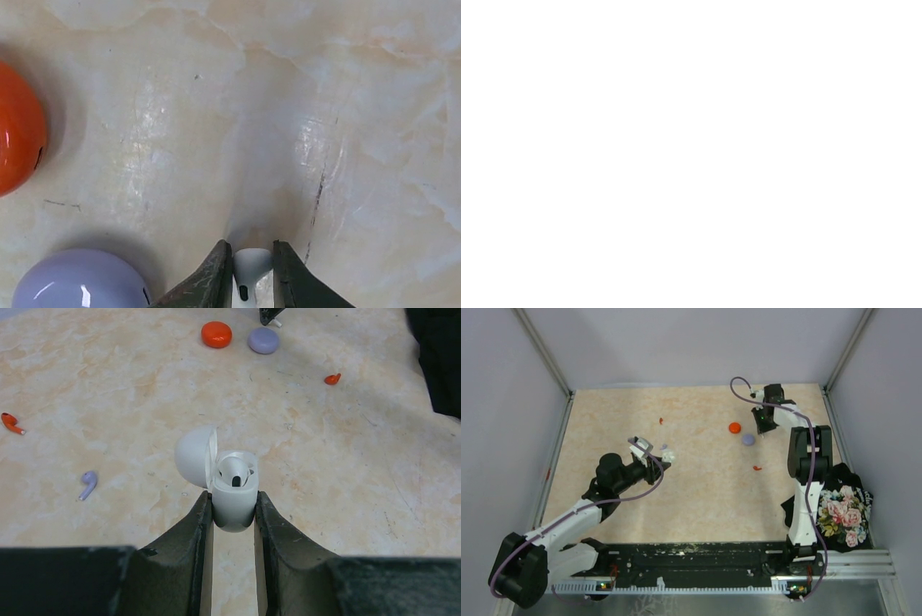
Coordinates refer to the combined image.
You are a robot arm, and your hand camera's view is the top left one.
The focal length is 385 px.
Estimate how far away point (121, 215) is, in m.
0.14
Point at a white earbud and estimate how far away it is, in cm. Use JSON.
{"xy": [252, 276], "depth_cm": 15.2}
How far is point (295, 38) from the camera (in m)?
0.13
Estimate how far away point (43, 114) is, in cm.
12.9
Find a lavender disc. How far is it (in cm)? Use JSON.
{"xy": [75, 285], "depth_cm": 13.2}
